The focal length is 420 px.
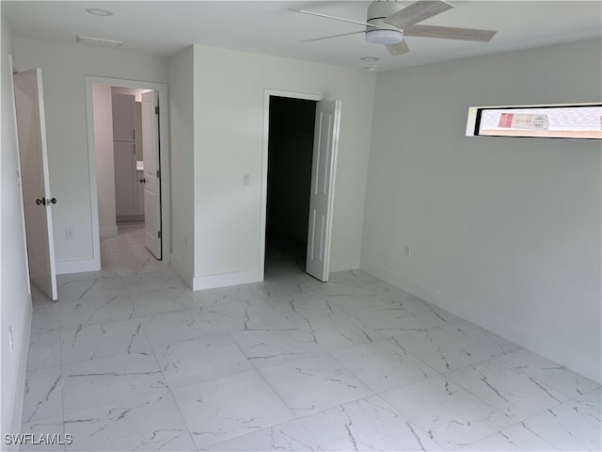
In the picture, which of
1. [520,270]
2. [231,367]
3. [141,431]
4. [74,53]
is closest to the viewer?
[141,431]

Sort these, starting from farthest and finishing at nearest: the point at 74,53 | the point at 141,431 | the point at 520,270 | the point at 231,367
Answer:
the point at 74,53, the point at 520,270, the point at 231,367, the point at 141,431

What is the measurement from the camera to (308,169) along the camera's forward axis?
20.4 ft

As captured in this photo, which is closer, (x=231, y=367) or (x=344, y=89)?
(x=231, y=367)

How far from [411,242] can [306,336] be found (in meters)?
1.73

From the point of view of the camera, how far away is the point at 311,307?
4.05 meters

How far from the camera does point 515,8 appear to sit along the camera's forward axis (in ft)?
7.93

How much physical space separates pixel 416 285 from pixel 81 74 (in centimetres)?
407

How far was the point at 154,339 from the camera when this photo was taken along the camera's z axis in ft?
10.7

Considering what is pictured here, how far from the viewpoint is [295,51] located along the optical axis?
3.88 metres

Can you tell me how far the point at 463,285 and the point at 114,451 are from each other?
314 cm

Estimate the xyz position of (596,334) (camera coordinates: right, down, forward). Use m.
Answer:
(2.11, 0.77, 3.01)

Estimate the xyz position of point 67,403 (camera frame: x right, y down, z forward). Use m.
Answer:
(-1.36, 1.03, 2.45)

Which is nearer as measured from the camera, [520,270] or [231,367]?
[231,367]

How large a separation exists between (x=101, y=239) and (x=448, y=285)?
470 centimetres

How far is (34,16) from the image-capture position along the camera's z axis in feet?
10.2

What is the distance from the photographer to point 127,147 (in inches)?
267

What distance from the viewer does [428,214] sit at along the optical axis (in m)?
4.29

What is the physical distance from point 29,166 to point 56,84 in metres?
0.91

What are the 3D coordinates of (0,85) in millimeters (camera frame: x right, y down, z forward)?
(-1737, -813, 2438)

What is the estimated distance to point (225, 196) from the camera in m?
4.27

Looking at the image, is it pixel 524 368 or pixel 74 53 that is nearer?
pixel 524 368

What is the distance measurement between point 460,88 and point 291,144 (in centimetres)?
318
